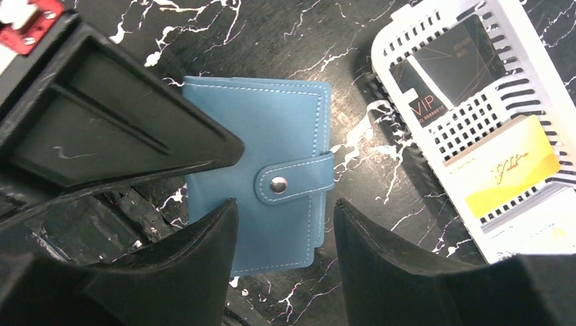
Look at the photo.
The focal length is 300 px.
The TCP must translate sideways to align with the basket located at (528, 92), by 19.3 centimeters to the right.
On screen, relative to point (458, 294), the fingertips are higher.
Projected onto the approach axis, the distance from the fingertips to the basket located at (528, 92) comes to 10.9 centimeters.
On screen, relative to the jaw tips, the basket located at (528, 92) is higher.
